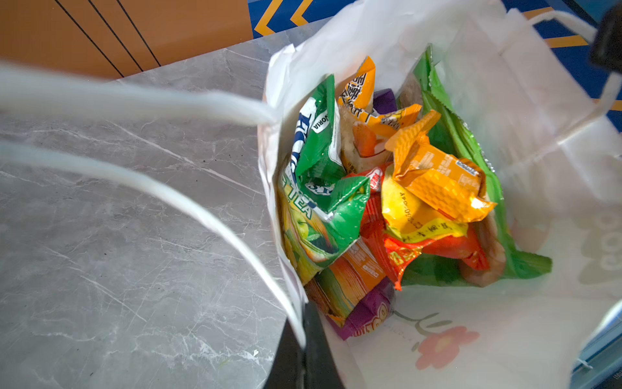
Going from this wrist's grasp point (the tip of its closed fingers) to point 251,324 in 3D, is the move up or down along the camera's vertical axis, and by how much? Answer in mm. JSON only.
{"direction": "down", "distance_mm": 126}

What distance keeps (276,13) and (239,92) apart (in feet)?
0.615

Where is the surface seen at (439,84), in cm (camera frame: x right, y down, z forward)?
(10.5, -7.7, 16.9)

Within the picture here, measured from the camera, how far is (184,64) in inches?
17.11

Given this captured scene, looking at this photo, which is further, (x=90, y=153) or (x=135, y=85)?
(x=135, y=85)

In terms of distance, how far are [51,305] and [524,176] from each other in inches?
21.33

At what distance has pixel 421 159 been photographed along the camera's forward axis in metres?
0.133

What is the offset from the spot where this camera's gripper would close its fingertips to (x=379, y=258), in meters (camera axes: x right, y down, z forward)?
(0.046, -0.013, 0.036)

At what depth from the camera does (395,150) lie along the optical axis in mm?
128

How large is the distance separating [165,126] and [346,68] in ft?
1.188

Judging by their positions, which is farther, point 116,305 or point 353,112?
point 116,305

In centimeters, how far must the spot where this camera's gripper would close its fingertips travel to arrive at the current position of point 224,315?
26.9

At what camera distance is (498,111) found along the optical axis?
0.462 ft

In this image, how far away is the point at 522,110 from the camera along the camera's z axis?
12.8cm

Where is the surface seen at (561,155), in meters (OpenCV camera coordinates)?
(0.139, -0.018, 0.118)

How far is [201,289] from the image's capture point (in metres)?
0.318

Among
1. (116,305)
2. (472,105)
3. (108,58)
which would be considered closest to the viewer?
(472,105)

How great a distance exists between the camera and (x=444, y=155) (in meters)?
0.136

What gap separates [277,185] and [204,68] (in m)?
0.409

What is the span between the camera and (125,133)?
384 mm

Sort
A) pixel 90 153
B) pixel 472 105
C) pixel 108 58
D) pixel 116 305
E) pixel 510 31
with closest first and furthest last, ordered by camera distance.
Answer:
1. pixel 510 31
2. pixel 472 105
3. pixel 116 305
4. pixel 90 153
5. pixel 108 58

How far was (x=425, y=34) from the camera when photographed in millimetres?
165

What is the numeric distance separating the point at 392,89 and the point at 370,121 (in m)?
0.088

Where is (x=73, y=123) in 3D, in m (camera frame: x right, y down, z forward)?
(-0.409, -0.111, 0.385)

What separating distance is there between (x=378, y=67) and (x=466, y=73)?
0.210 feet

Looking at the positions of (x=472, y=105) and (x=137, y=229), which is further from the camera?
(x=137, y=229)

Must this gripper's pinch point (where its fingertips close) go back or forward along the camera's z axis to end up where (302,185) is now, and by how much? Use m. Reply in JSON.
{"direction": "forward", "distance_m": 0.049}
